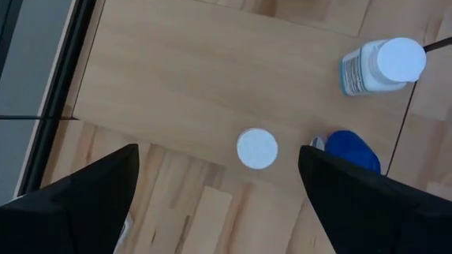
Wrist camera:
[request] If you push the white bottle at (386, 64) sideways from its right side, as seen from the camera, does it move away from the gripper or toward the gripper? Answer in JSON.
[reply] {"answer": "toward the gripper"}
[request] Which way would a fan aimed from the white cap at (256, 144) at the white bottle at (386, 64) push the air, right or left as seen by the camera? Answer in JSON.
[reply] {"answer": "right"}
